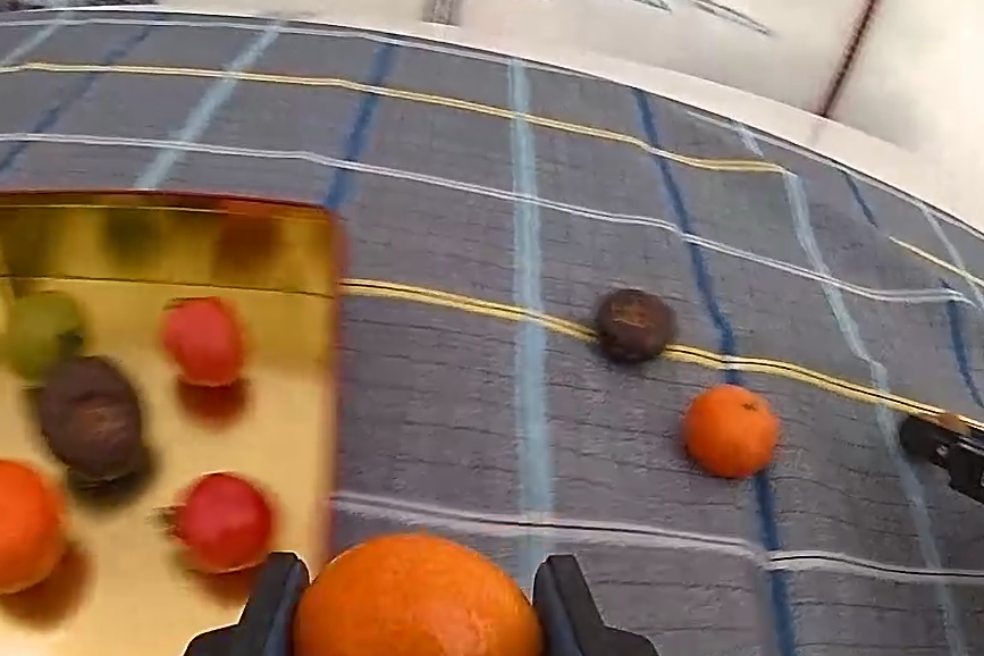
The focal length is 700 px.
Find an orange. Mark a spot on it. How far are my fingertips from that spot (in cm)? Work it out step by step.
Where the fingertips would meet: pixel (422, 578), depth ≈ 13.1 cm
Orange: pixel (418, 642), depth ≈ 8.9 cm
Forward = object depth − fingertip depth = 8.9 − 13.1 = -4.2 cm
Right of the fingertips ≈ -0.1 cm
Down from the fingertips ≈ -0.2 cm
Distance = √(forward² + right² + down²) = √((-4.2)² + (-0.1)² + (-0.2)²) = 4.2 cm
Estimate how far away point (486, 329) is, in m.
0.306
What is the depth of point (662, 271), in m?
0.361
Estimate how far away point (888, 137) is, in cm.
73.8
